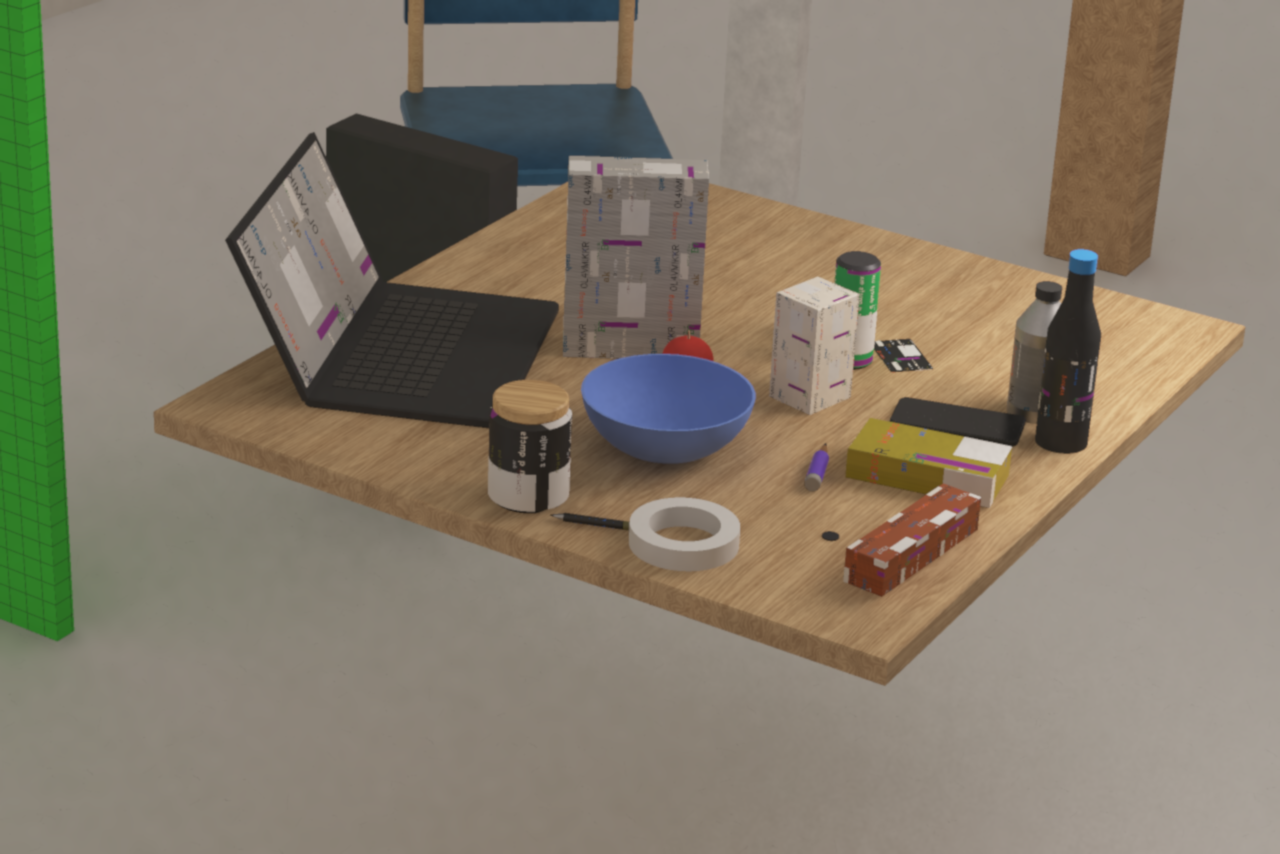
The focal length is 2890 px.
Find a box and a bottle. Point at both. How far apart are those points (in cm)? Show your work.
Box: pixel (927, 460), depth ≈ 314.5 cm
Bottle: pixel (1070, 363), depth ≈ 320.4 cm
Gap in the image plane ≈ 19.6 cm
Depth gap = 320.4 - 314.5 = 5.9 cm
Total distance = sqrt(gap in the image plane^2 + depth gap^2) = sqrt(19.6^2 + 5.9^2) = 20.5 cm
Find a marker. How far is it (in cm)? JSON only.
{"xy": [817, 469], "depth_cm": 315.6}
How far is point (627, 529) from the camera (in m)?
3.048
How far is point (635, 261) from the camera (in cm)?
336.9
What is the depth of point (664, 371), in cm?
328.7
